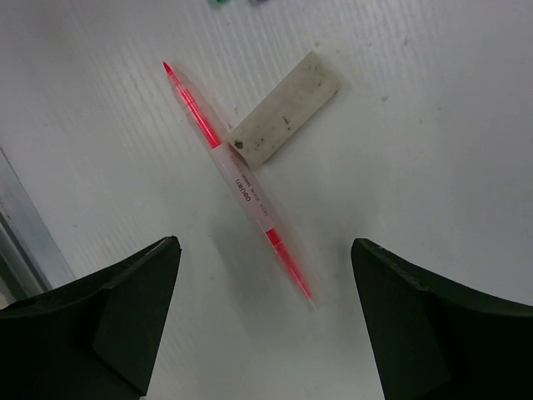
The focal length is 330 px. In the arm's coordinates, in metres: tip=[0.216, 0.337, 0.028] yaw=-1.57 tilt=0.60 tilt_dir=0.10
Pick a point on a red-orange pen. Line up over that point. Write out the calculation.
Red-orange pen: pixel (246, 189)
Spot straight below the gripper: (267, 228)
Error right in the picture ≈ -0.010 m
Error up in the picture ≈ 0.020 m
Picture right, in the arm's axes = (cos(yaw), sin(yaw)) = (cos(-1.57), sin(-1.57)) = (0.001, -1.000)
Picture up, in the arm's axes = (-sin(yaw), cos(yaw)) = (1.000, 0.001)
Move = error right · picture right + error up · picture up = -0.010 · (0.001, -1.000) + 0.020 · (1.000, 0.001) = (0.020, 0.010) m
Target = tip + move = (0.216, 0.337) + (0.020, 0.010) = (0.236, 0.347) m
Length of the move = √(0.020² + 0.010²) = 0.022 m
Lined up to begin with (within 0.02 m)? 0.022 ≥ 0.02, so no
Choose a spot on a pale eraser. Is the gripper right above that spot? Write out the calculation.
Pale eraser: pixel (310, 85)
Spot straight below the gripper: (267, 228)
Error right in the picture ≈ 0.020 m
Error up in the picture ≈ 0.069 m
Picture right, in the arm's axes = (cos(yaw), sin(yaw)) = (cos(-1.57), sin(-1.57)) = (0.001, -1.000)
Picture up, in the arm's axes = (-sin(yaw), cos(yaw)) = (1.000, 0.001)
Move = error right · picture right + error up · picture up = 0.020 · (0.001, -1.000) + 0.069 · (1.000, 0.001) = (0.069, -0.020) m
Target = tip + move = (0.216, 0.337) + (0.069, -0.020) = (0.285, 0.317) m
Length of the move = √(0.069² + (-0.020)²) = 0.072 m
Lined up (within 0.02 m)? 0.072 ≥ 0.02, so no
